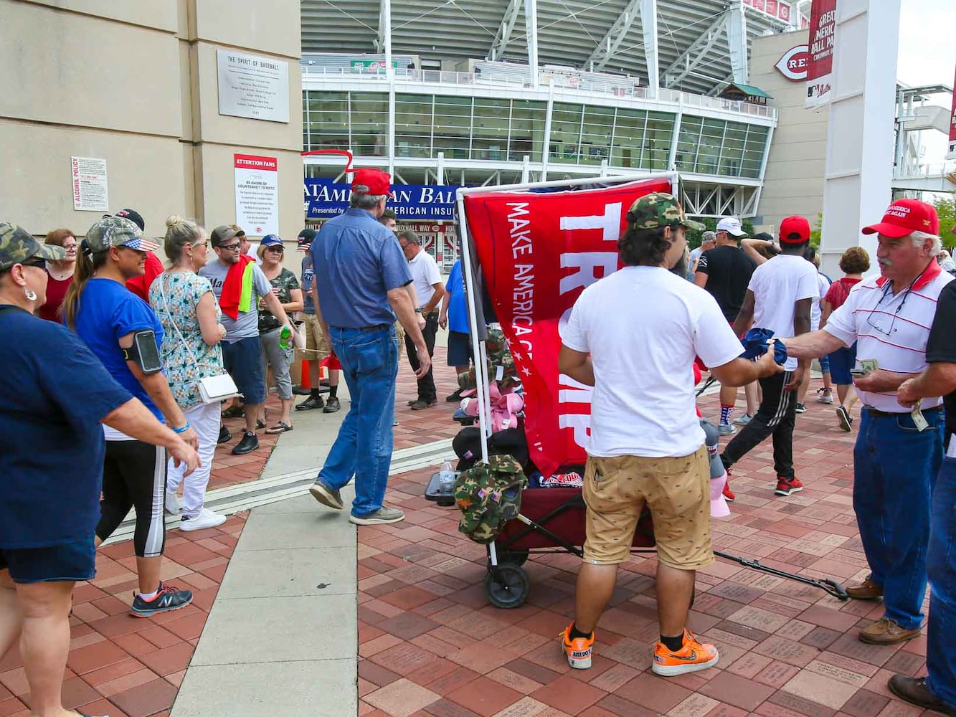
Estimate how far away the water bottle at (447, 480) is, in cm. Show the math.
Endpoints: (447, 460), (447, 495)
Actual size ≈ 19.7 cm
Size in pixels = 495 - 460 = 35 px
Focal length ≈ 780 px
Distance = focal length × actual size / size in pixels = 780 × 19.7 / 35 = 439.0 cm
